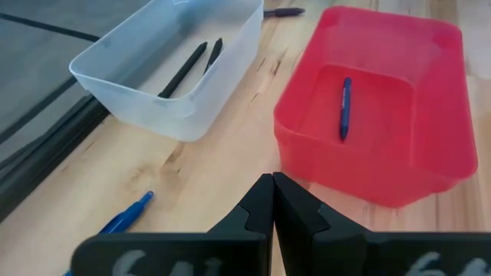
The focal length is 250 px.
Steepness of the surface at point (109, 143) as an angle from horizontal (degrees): 0
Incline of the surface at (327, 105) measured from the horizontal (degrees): 0
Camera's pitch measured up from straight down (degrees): 37
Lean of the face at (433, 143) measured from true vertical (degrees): 2
